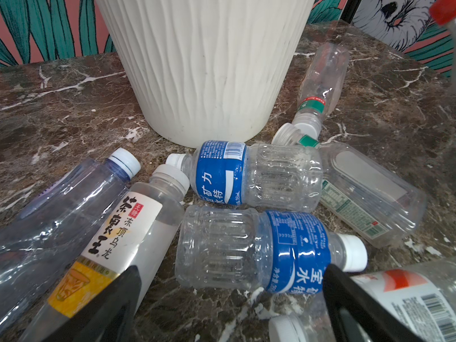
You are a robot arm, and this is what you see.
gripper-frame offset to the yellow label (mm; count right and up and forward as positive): -94, -33, 23
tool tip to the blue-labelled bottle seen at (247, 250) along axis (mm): 42
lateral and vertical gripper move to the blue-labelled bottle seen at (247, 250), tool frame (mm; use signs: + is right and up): 15, -32
